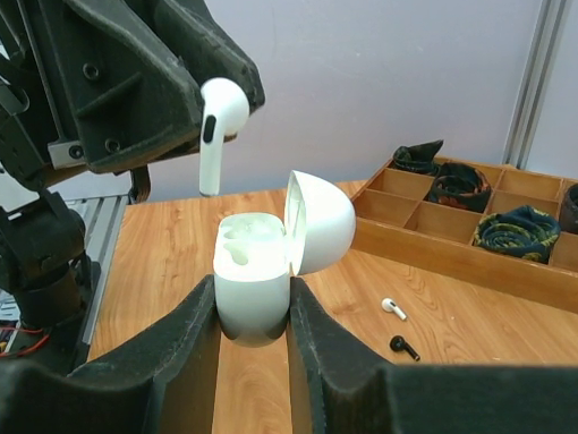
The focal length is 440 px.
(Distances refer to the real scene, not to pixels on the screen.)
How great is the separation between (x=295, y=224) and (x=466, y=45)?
2.450ft

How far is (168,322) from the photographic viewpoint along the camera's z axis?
101 millimetres

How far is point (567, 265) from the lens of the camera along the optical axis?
1.776 feet

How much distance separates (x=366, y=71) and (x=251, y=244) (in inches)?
26.63

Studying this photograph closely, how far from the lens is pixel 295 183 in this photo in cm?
12.9

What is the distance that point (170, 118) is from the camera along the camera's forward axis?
131mm

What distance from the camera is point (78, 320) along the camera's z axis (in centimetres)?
47.7

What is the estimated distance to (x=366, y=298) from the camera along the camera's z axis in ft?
1.706

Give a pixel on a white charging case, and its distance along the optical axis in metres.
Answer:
(252, 278), 0.109 metres

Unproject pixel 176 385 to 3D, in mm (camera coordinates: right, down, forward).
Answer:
(-19, 28, 72)

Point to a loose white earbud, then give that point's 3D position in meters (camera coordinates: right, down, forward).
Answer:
(392, 307), at (0.116, 0.102, 0.494)

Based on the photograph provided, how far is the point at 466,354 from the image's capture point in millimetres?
445

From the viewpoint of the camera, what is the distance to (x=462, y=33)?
0.736 meters

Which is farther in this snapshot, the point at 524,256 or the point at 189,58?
the point at 524,256

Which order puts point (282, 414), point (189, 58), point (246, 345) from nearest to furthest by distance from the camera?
point (246, 345), point (189, 58), point (282, 414)

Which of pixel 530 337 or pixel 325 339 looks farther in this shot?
pixel 530 337

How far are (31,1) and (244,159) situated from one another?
23.10 inches

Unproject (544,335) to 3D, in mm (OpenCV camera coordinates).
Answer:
(268, 125, 464)

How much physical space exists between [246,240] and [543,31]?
0.824 m
